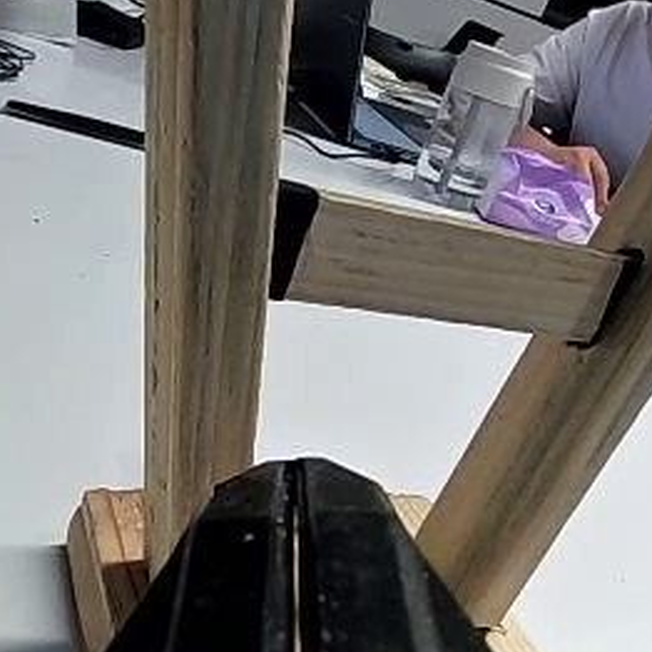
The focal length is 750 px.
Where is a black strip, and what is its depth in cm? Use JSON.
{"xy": [294, 197], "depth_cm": 15.5}
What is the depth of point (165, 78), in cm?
13.6
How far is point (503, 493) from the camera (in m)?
0.22
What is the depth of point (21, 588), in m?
0.21
